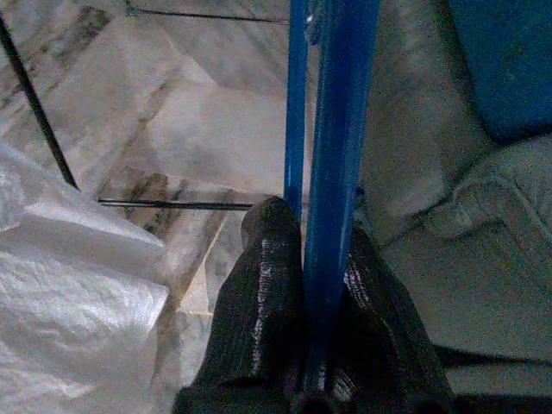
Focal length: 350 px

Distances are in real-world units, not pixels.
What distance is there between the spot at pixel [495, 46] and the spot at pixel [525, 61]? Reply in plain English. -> The distance separating the spot at pixel [495, 46] and the spot at pixel [525, 61] is roughly 53 millimetres.
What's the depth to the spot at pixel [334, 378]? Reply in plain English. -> From the viewpoint of this photo, the spot at pixel [334, 378] is 63 millimetres away.
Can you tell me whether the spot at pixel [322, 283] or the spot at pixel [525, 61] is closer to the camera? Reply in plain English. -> Of the spot at pixel [322, 283] and the spot at pixel [525, 61], the one in front from the camera's view is the spot at pixel [322, 283].
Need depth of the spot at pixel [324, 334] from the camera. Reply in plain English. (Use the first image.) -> The estimated depth of the spot at pixel [324, 334] from the camera is 64 millimetres.
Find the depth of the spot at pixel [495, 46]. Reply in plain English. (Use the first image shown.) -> From the lens, the spot at pixel [495, 46] is about 406 millimetres away.
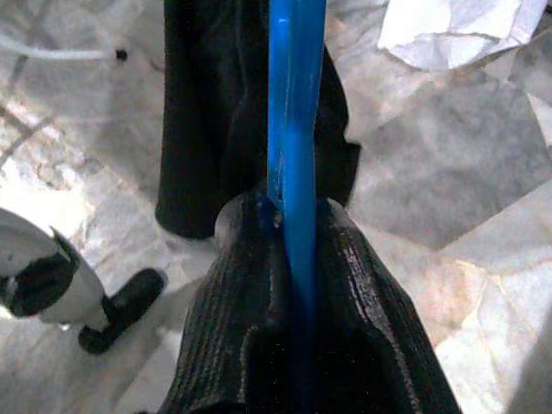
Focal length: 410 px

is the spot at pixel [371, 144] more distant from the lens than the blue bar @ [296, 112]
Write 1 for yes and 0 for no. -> 1
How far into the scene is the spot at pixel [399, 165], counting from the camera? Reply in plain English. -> From the viewpoint of this photo, the spot at pixel [399, 165] is 873 millimetres away.
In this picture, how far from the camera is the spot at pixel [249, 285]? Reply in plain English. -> As far as I can tell, the spot at pixel [249, 285] is 63 millimetres from the camera.
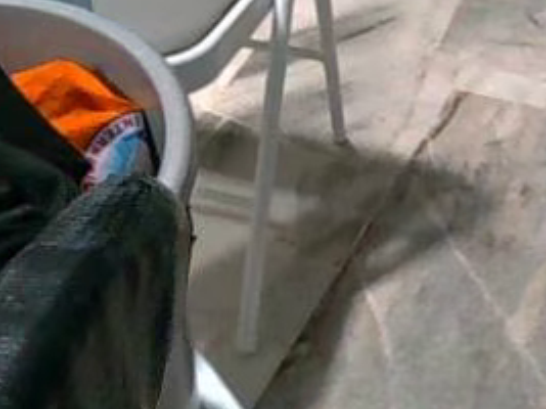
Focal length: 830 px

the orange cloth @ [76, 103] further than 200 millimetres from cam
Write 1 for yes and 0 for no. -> 1
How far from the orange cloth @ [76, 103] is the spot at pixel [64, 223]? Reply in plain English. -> Going straight from the spot at pixel [64, 223] to the orange cloth @ [76, 103] covers 423 millimetres.
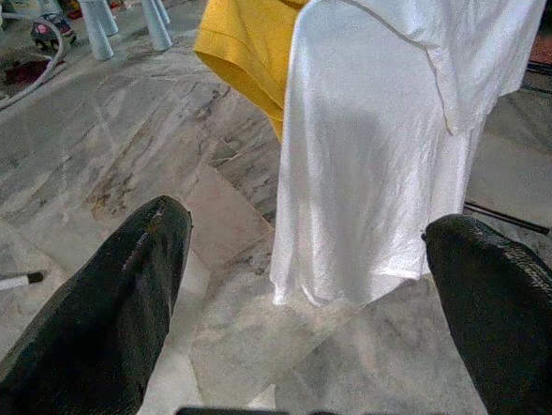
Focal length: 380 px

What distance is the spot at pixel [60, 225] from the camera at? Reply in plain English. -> Seen from the camera, the spot at pixel [60, 225] lies at a depth of 1046 millimetres.
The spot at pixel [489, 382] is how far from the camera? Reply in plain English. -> The spot at pixel [489, 382] appears at a camera distance of 77 millimetres.
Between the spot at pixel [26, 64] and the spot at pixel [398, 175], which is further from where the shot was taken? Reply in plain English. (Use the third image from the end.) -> Of the two, the spot at pixel [398, 175] and the spot at pixel [26, 64], the farther is the spot at pixel [26, 64].
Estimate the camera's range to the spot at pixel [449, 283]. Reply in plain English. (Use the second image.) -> As far as I can tell, the spot at pixel [449, 283] is 771 millimetres from the camera.
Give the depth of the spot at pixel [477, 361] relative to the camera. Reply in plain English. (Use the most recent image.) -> The spot at pixel [477, 361] is at a depth of 81 millimetres.
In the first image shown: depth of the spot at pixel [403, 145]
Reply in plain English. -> In camera coordinates, the spot at pixel [403, 145] has a depth of 534 millimetres.
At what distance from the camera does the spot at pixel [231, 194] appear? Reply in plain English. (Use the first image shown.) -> From where the picture was taken, the spot at pixel [231, 194] is about 839 millimetres away.
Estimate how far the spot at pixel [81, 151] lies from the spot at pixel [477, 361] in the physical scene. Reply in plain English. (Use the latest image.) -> The distance from the spot at pixel [477, 361] to the spot at pixel [81, 151] is 1346 millimetres.
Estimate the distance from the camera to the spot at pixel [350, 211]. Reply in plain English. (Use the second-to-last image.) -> The estimated depth of the spot at pixel [350, 211] from the camera is 1186 millimetres.
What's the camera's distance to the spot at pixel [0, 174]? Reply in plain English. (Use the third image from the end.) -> The distance from the camera to the spot at pixel [0, 174] is 907 millimetres.
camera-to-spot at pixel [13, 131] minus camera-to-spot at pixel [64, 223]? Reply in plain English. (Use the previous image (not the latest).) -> Taking the spot at pixel [64, 223] as the reference, the spot at pixel [13, 131] is farther away by 362 millimetres.
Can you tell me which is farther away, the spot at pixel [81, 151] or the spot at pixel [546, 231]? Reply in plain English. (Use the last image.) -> Seen from the camera, of the spot at pixel [81, 151] and the spot at pixel [546, 231] the further one is the spot at pixel [81, 151].
